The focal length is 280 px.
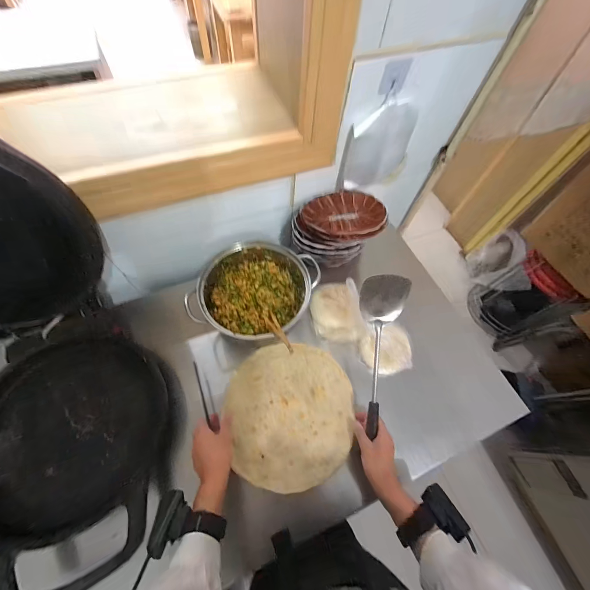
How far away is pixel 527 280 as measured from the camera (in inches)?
57.29

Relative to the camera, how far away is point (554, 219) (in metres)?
1.143

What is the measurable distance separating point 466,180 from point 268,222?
1.645 m

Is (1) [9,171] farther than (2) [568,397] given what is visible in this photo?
No

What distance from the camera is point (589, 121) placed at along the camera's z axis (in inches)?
44.26

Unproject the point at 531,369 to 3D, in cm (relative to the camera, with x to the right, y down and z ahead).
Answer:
(132.4, 41.6, 157.3)

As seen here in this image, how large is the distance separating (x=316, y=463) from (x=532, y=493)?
1166mm

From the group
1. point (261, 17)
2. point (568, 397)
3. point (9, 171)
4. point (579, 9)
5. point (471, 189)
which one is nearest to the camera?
point (9, 171)

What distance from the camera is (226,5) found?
1.719 m

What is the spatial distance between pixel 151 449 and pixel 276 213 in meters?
0.618

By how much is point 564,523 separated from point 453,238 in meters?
1.581

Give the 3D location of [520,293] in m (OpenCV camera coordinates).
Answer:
(1.217, -0.009, 1.513)

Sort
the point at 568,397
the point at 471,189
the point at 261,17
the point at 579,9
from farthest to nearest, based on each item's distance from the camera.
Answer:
the point at 471,189 > the point at 568,397 > the point at 579,9 > the point at 261,17

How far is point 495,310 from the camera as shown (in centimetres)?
168.6

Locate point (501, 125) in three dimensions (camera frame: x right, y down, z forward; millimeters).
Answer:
(821, -677, 1118)

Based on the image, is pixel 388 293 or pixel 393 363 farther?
pixel 393 363

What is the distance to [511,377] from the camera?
1.407 m

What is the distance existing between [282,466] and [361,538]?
174 millimetres

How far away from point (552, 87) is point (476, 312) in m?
1.139

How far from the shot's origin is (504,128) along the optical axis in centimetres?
110.6

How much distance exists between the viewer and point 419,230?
7.334ft

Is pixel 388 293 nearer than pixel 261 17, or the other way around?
pixel 388 293

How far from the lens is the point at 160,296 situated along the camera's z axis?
784 mm
